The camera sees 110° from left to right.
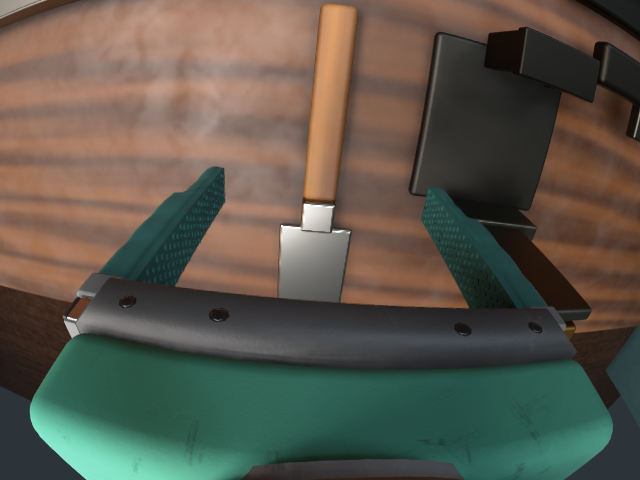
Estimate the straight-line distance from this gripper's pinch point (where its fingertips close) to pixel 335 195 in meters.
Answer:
0.09

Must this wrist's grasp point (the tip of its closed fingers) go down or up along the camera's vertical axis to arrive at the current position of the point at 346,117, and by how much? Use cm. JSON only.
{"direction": "up", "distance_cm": 7.5}

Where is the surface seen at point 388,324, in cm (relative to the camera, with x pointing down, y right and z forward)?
(2.0, 1.6, 7.5)

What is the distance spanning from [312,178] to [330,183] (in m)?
0.02

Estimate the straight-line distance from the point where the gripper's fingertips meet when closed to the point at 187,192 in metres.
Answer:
0.09

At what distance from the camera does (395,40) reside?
235 mm

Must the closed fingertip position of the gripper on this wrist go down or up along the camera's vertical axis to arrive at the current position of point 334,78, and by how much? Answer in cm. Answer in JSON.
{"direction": "up", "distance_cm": 9.7}

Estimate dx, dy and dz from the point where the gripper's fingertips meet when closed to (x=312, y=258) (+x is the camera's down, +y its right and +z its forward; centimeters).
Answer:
(4.8, -1.1, 12.6)

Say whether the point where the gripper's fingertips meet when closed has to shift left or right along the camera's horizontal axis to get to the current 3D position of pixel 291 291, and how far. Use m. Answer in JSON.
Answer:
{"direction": "left", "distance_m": 0.035}

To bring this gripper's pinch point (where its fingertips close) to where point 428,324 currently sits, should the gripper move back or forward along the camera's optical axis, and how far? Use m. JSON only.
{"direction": "back", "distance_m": 0.130}

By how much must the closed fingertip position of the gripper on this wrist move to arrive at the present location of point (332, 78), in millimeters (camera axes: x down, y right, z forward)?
(-97, 6, 34)

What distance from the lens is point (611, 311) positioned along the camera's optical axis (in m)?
0.40

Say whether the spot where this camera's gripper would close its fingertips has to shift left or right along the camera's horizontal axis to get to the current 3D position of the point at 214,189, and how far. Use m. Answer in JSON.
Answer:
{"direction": "left", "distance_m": 0.064}

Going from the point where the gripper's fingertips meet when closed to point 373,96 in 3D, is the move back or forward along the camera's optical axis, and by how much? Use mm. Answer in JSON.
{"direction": "forward", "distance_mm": 54}

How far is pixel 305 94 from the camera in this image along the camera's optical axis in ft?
0.85

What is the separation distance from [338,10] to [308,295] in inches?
10.90

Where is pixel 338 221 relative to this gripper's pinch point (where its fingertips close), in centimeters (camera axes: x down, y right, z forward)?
(1.2, 1.4, 11.2)

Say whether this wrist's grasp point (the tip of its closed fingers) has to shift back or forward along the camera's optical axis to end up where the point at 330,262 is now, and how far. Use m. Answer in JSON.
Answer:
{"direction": "forward", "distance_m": 0.129}

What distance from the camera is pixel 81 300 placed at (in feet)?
0.27
